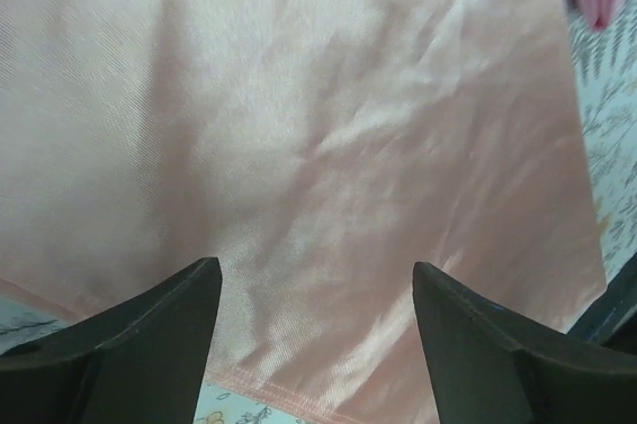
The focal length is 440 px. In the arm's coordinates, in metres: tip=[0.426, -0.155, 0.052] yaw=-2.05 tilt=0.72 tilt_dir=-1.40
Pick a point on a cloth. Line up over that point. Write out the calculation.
Cloth: at (325, 117)
Going straight down, the gripper lands at: (265, 231)
Offset right in the image ≈ 0.027 m
Offset up in the image ≈ 0.041 m
Image right, in the arm's axes = (cos(yaw), sin(yaw)) = (cos(-2.05), sin(-2.05)) = (-0.461, -0.887)
Image up, in the arm's axes = (-sin(yaw), cos(yaw)) = (0.887, -0.461)
Move = offset right · image right + offset up · image up = 0.027 · (-0.461, -0.887) + 0.041 · (0.887, -0.461) = (0.024, -0.043) m
Goal = tip + move = (0.426, -0.155) + (0.024, -0.043) = (0.450, -0.198) m
Distance to move = √(0.024² + (-0.043)²) = 0.049 m
Already lined up (within 0.02 m)? 0.049 ≥ 0.02, so no
